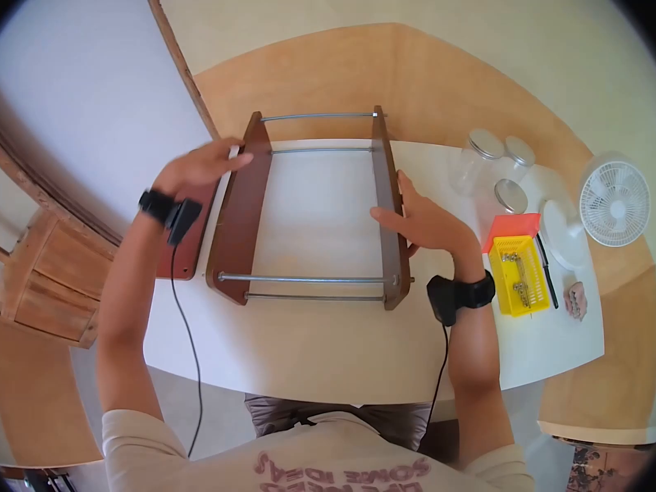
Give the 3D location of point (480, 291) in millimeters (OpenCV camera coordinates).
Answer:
(192, 55, 273)

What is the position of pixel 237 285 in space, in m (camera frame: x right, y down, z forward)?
(-0.168, 0.072, 0.445)

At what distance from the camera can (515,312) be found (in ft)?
1.278

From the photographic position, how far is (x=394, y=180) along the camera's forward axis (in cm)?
37.4

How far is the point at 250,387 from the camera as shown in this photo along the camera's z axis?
39.9 centimetres

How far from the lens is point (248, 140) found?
0.445 meters

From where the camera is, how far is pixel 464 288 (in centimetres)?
28.2

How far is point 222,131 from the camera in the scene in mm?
1011

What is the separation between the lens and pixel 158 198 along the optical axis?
0.879 ft

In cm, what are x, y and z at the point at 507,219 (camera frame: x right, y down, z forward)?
(35.7, -5.6, 40.7)

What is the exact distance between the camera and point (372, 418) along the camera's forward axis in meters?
0.495

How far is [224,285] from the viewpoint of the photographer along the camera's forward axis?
1.396 ft
